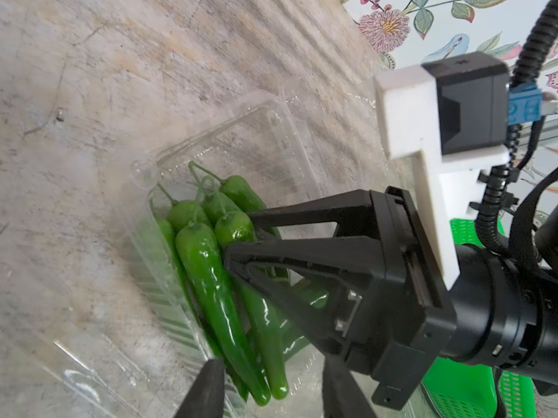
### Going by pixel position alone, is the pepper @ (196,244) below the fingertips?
no

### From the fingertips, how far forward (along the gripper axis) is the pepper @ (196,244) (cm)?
6.9

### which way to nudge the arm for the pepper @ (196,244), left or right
left

